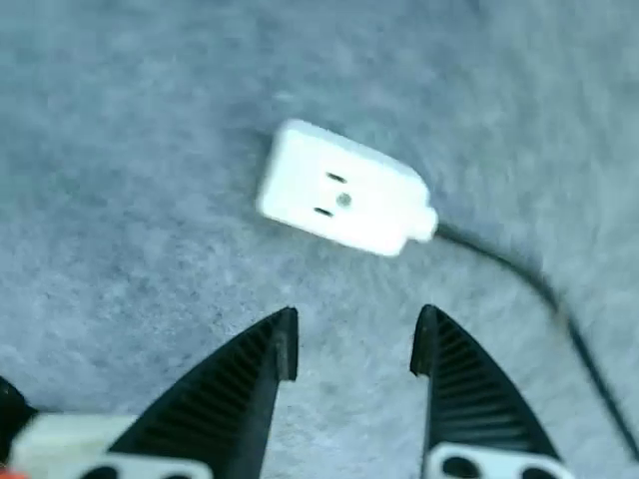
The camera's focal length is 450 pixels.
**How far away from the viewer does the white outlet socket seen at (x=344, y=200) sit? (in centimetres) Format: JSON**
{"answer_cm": 14.5}

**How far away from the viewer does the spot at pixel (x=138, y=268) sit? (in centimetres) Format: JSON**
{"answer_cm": 17.4}

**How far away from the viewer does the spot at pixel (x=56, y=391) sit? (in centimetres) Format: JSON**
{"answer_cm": 20.1}

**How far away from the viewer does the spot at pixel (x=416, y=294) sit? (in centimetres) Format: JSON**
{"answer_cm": 17.7}

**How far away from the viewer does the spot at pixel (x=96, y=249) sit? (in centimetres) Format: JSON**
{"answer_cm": 17.1}

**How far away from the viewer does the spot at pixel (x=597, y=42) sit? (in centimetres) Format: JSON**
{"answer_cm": 13.6}

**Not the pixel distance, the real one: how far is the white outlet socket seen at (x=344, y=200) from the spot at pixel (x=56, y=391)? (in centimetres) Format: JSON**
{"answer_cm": 16.0}

